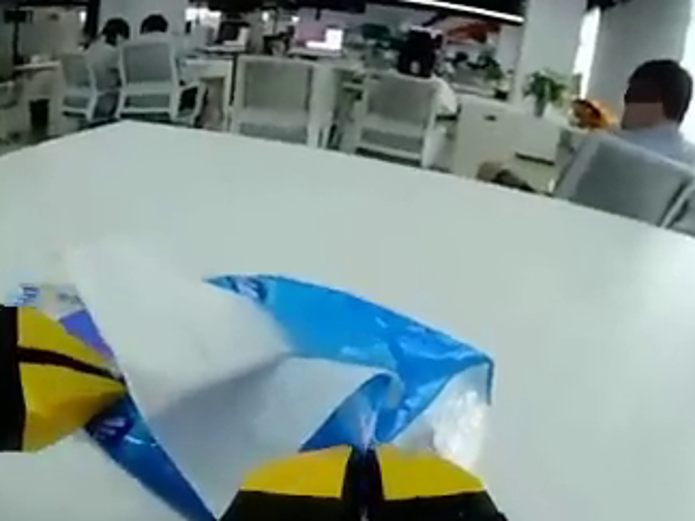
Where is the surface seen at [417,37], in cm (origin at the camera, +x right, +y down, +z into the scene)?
(44.2, -141.0, 261.6)

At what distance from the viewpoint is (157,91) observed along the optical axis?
118.51 inches

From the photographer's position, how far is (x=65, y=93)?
3.14m

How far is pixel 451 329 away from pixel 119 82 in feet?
11.87

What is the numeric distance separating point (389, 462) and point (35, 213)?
1.920 feet

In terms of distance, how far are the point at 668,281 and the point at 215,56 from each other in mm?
3829

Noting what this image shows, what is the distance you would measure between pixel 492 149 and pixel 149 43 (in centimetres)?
260.4

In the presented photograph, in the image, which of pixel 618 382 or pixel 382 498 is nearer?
pixel 382 498

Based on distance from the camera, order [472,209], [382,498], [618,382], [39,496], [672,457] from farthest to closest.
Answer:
[472,209] → [618,382] → [672,457] → [39,496] → [382,498]

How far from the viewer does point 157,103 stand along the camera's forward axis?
3.04 m

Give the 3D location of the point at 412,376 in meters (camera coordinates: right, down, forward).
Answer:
(0.022, 0.039, 0.147)

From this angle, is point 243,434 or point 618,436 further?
point 618,436

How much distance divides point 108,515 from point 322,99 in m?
2.75

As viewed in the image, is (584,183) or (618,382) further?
(584,183)

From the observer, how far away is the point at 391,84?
2.69 meters

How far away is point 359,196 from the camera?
0.70 meters

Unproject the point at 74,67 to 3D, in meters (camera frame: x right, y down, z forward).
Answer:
(-2.300, -1.600, 3.064)

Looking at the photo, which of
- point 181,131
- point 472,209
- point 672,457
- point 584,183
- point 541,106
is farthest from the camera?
point 541,106

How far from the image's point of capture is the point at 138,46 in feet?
9.40

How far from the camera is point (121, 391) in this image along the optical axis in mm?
158

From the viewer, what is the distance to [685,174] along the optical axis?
1.09 m

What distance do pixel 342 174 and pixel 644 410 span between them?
618mm

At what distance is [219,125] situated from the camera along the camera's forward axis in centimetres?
372.7
